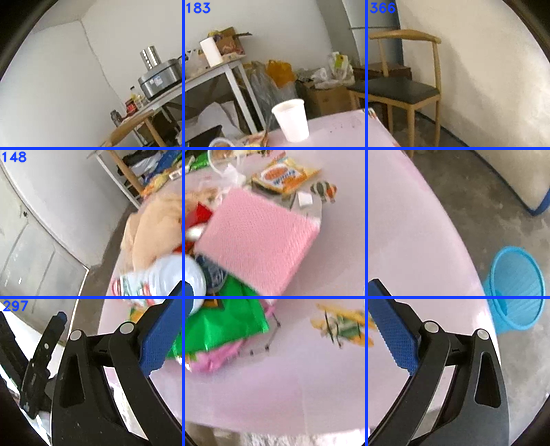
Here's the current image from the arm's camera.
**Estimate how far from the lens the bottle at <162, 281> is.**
6.8 in

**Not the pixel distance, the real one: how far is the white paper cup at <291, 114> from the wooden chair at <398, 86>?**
30.8 in

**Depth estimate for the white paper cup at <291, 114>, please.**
15.5 in

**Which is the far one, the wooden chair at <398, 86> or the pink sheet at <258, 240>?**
The wooden chair

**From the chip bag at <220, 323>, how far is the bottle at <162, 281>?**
2.8 in

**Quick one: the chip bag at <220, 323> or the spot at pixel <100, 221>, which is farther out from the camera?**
The spot at pixel <100, 221>

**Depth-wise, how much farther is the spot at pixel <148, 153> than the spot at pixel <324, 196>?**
36.7 in

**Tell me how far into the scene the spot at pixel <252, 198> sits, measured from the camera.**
8.5 in

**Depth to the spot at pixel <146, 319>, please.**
2.7 in

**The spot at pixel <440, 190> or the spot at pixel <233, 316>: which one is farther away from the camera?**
The spot at pixel <440, 190>

